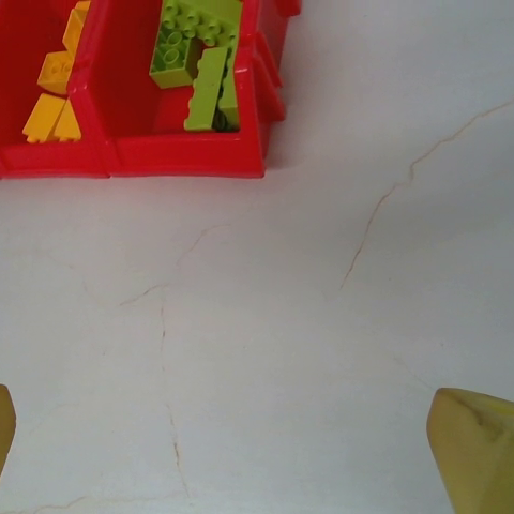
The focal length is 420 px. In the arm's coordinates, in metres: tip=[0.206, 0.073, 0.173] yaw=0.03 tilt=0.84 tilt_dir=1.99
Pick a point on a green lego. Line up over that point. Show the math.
Green lego: at (213, 61)
Where the gripper would land: (333, 393)
Offset right in the image ≈ -0.058 m
Offset up in the image ≈ 0.216 m
Image right, in the arm's axes = (cos(yaw), sin(yaw)) = (cos(0.03), sin(0.03)) = (1.000, 0.030)
Image up, in the arm's axes = (-sin(yaw), cos(yaw)) = (-0.030, 1.000)
Move = offset right * image right + offset up * image up = -0.058 * (1.000, 0.030) + 0.216 * (-0.030, 1.000) = (-0.064, 0.214) m
Goal = tip + move = (0.206, 0.073) + (-0.064, 0.214) = (0.142, 0.287) m
Distance to move = sqrt((-0.064)^2 + 0.214^2) = 0.223 m
Lined up before moving (within 0.02 m)? 0.223 >= 0.02, so no
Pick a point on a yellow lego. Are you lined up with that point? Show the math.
Yellow lego: at (40, 127)
Where the gripper would land: (333, 393)
Offset right in the image ≈ -0.214 m
Offset up in the image ≈ 0.205 m
Image right, in the arm's axes = (cos(yaw), sin(yaw)) = (cos(0.03), sin(0.03)) = (1.000, 0.030)
Image up, in the arm's axes = (-sin(yaw), cos(yaw)) = (-0.030, 1.000)
Move = offset right * image right + offset up * image up = -0.214 * (1.000, 0.030) + 0.205 * (-0.030, 1.000) = (-0.220, 0.199) m
Goal = tip + move = (0.206, 0.073) + (-0.220, 0.199) = (-0.014, 0.272) m
Distance to move = sqrt((-0.220)^2 + 0.199^2) = 0.297 m
Lined up (within 0.02 m)? 0.297 >= 0.02, so no
